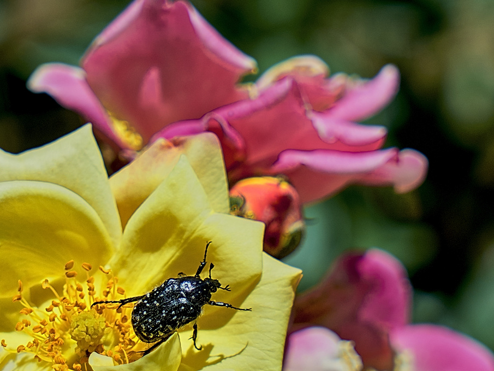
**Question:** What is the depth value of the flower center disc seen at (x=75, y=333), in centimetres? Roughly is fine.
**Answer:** 12 centimetres.

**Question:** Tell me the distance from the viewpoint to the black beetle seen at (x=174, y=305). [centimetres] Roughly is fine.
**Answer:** 12 centimetres.

